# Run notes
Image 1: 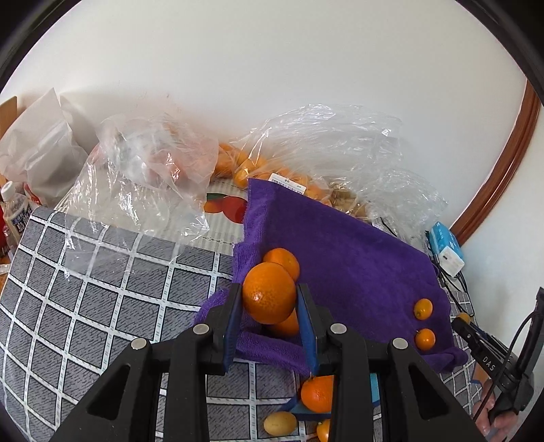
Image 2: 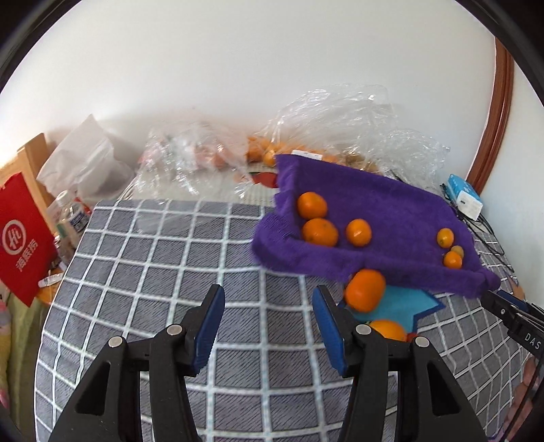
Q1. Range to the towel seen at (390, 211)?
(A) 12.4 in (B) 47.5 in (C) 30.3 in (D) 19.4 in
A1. A

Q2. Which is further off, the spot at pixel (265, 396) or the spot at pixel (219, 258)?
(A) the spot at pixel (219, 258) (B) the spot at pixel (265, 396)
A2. A

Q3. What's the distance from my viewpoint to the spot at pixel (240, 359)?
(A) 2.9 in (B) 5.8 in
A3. B

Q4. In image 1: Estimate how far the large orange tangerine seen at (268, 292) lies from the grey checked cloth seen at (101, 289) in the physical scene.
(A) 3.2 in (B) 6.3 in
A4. B

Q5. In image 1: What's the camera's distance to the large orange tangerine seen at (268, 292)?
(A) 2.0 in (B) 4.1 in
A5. B

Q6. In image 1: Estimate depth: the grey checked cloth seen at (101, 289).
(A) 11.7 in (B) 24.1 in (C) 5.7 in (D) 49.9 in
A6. C

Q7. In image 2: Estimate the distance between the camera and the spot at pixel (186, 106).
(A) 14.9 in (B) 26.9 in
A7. A

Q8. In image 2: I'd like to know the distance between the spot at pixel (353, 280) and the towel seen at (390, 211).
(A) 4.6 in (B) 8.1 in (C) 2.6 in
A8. B

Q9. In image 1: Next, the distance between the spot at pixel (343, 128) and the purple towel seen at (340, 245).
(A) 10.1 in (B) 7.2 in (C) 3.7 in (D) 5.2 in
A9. B

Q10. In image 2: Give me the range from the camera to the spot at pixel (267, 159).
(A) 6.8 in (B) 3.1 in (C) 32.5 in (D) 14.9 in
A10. D

